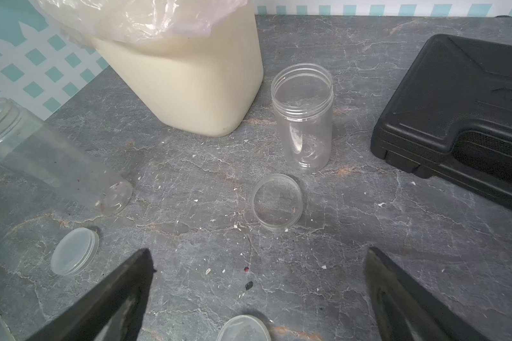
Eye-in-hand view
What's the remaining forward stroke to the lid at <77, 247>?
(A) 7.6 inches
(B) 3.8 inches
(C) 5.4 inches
(C)
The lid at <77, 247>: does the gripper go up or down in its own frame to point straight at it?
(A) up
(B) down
(B)
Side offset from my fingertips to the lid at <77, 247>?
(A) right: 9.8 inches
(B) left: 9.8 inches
(B)
